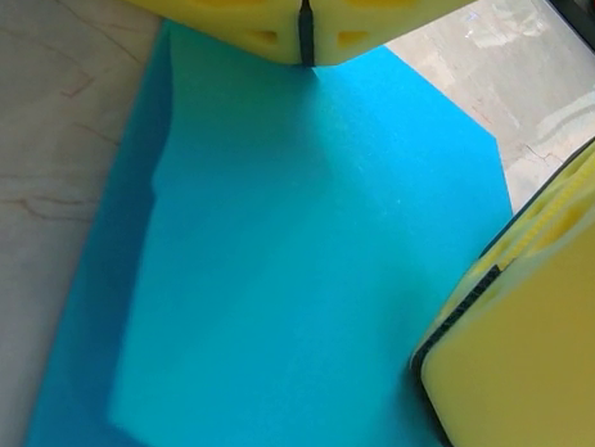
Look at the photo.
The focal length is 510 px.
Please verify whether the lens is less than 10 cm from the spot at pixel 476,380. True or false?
True

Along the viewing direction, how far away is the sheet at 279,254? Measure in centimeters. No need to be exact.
7 cm

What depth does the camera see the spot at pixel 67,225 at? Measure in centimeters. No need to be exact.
5 cm

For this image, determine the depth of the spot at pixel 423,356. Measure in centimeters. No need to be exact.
8 cm

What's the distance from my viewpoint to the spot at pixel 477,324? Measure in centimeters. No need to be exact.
6 cm

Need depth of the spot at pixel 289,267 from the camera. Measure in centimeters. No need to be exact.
7 cm

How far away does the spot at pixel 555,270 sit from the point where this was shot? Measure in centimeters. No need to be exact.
5 cm

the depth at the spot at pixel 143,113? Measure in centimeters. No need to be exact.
6 cm

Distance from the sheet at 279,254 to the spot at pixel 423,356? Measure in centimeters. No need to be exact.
3 cm

